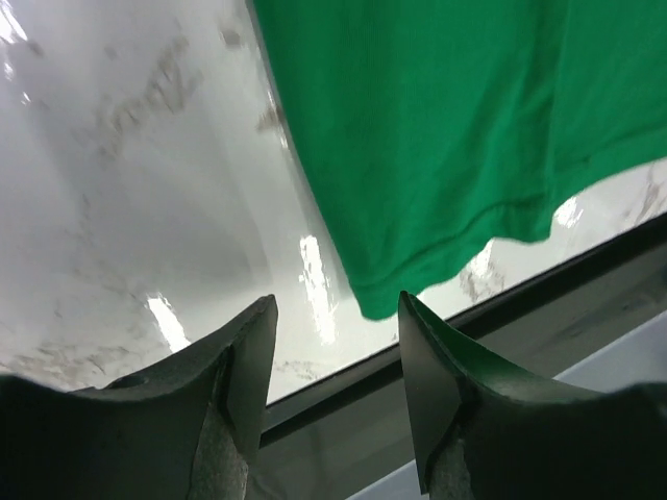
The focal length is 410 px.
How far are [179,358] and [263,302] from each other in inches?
1.90

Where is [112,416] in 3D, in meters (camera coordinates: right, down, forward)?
(-0.025, 0.018, 0.045)

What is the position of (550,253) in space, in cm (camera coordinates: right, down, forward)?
(12.9, 0.1, 24.7)

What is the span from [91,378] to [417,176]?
14.2cm

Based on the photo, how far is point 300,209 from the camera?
0.15 m

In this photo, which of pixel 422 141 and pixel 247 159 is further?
pixel 422 141

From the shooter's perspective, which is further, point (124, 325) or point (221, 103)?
point (124, 325)

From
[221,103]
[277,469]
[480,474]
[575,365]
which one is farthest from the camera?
[575,365]

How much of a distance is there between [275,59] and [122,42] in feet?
0.12

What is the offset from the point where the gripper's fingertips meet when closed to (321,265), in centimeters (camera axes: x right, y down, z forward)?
(-0.6, -1.3, 1.8)

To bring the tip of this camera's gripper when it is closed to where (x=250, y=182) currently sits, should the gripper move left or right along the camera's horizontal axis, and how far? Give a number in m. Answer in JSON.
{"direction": "left", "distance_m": 0.027}

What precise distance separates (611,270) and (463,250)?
0.602 feet

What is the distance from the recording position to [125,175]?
0.12 meters

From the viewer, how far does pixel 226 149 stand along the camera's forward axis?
0.405 feet

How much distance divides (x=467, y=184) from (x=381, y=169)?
42 millimetres

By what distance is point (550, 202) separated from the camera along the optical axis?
0.18 metres

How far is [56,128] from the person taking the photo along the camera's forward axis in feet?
0.33

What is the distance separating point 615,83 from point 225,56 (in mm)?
172

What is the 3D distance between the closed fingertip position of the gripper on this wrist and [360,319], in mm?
53

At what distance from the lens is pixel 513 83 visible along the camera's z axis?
0.500 ft

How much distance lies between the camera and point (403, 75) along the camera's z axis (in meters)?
0.13

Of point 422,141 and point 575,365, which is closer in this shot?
point 422,141

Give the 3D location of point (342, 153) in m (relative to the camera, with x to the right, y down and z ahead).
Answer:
(0.001, -0.033, 0.137)

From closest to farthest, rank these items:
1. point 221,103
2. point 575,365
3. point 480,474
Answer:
1. point 480,474
2. point 221,103
3. point 575,365

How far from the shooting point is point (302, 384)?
0.21 metres

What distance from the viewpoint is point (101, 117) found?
104 mm

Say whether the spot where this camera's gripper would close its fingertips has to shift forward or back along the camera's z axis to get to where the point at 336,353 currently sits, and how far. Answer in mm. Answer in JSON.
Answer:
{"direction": "forward", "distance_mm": 57}
